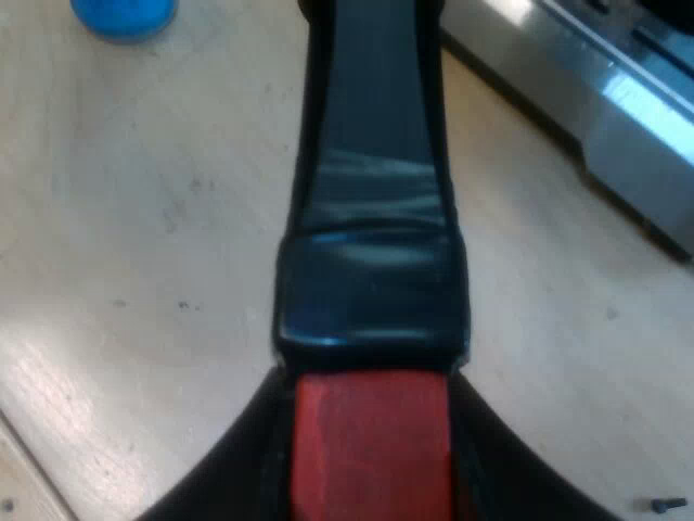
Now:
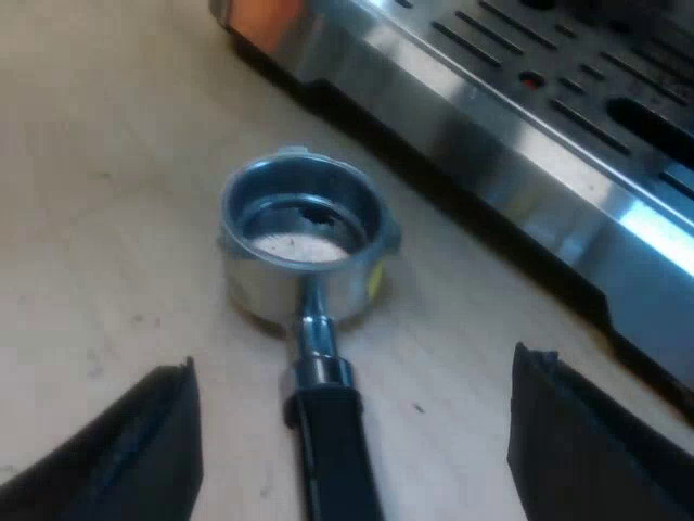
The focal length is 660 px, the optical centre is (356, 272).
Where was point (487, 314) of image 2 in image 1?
[485, 160]
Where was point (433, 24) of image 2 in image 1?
out of view
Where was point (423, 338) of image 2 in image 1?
hidden
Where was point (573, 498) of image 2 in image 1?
on the gripper
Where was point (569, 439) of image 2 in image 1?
on the gripper
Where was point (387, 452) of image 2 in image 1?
hidden
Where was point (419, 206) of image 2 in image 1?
hidden
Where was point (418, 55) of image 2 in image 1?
out of view
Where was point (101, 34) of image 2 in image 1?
out of view
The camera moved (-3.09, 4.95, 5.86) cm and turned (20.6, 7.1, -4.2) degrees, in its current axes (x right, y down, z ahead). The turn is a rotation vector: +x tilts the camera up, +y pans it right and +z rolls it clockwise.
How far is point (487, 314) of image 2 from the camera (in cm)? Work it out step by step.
Match in image 1: (485, 160)
Lens distortion: small
Without the rotation = (485, 160) rotated by (-20.6, -7.1, 4.2) degrees = (400, 407)
Shift in y = 407 − 314 = 93 px
Pixels from centre = 407 − 272 = 135 px
Depth = (focal length × move down − pixels from centre × move ahead) / shift = (660 × 4.95 − 135 × 5.86) / 93 = (3267 − 791.1) / 93 = 2475.9 / 93 = 26.6 cm
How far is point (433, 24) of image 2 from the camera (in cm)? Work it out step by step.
Match in image 1: out of view, so can't triangulate
Depth by eye ≈ 28.6 cm
